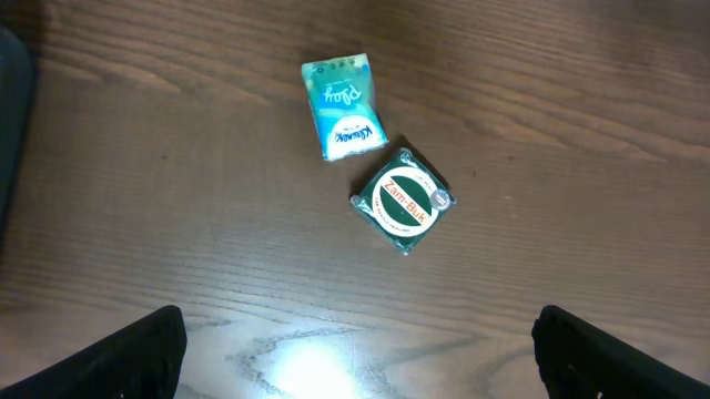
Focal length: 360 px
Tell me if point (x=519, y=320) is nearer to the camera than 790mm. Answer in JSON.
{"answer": true}
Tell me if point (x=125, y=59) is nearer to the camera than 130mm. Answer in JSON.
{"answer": false}
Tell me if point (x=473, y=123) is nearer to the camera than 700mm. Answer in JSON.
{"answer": true}
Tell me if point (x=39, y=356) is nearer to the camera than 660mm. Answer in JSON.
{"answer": true}
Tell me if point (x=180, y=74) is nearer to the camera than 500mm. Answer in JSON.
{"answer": true}
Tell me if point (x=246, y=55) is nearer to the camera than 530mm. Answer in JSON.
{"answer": true}
